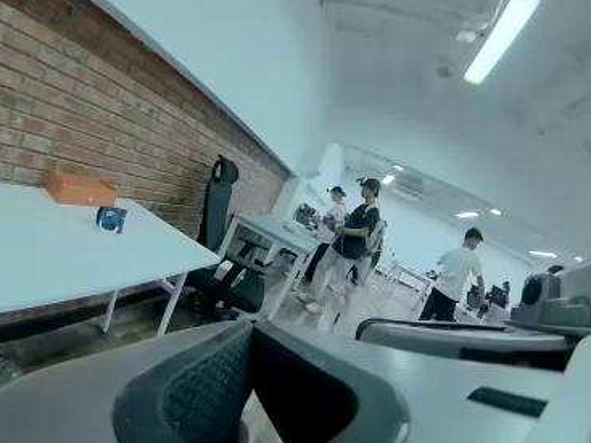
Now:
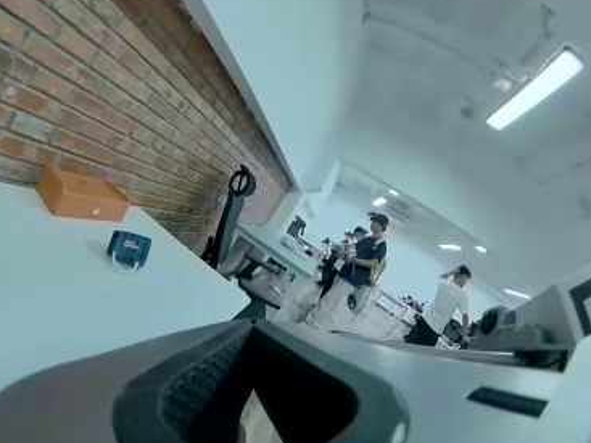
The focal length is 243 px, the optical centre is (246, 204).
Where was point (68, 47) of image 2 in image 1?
[54, 84]
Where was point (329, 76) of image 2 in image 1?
[295, 63]
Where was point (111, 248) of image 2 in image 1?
[98, 219]
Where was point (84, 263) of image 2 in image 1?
[78, 227]
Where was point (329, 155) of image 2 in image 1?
[320, 138]
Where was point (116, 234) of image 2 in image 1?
[101, 208]
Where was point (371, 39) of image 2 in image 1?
[337, 21]
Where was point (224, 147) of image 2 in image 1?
[201, 142]
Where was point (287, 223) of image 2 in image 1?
[291, 210]
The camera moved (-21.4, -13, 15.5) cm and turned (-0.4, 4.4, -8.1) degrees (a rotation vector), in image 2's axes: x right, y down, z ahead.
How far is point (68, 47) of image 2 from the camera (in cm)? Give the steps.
Match in image 1: (54, 84)
Lens distortion: too large to triangulate
Estimated depth ~ 44.5 cm
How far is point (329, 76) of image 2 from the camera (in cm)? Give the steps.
Match in image 1: (295, 63)
Lens distortion: too large to triangulate
Estimated depth ~ 170.2 cm
